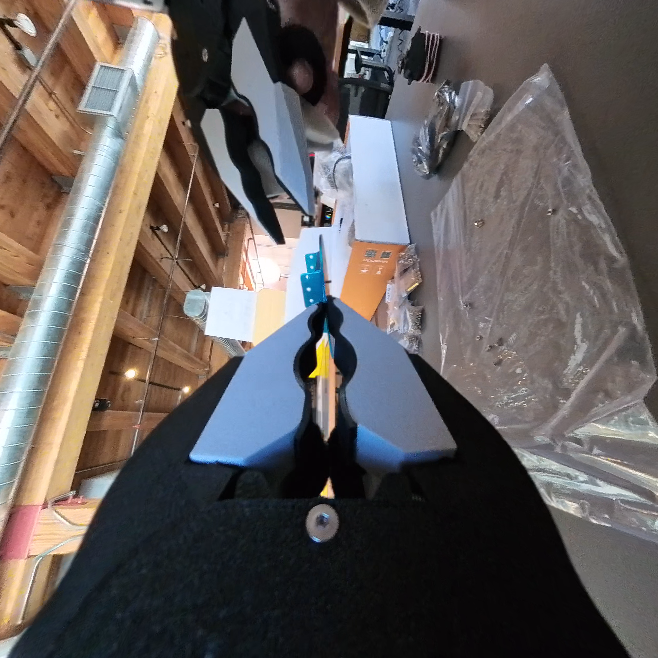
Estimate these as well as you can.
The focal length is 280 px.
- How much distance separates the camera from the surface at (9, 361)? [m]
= 2.022
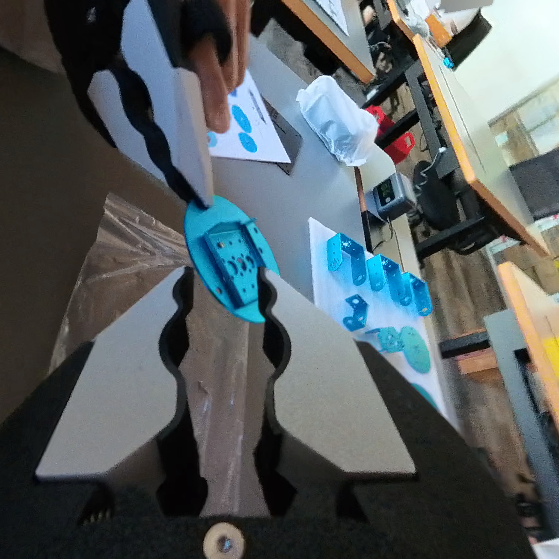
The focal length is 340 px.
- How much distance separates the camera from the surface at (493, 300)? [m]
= 3.826
